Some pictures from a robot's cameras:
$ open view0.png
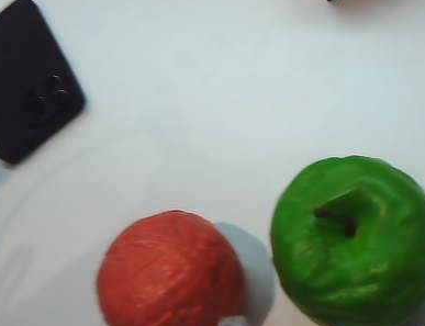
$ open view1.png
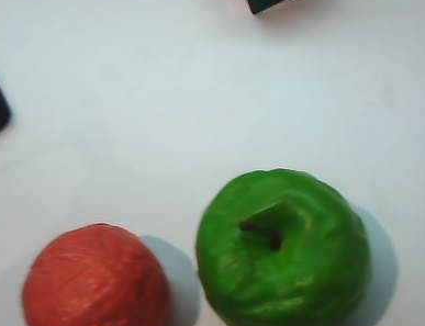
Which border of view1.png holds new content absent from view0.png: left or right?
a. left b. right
b
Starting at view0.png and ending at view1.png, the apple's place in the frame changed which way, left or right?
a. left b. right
a
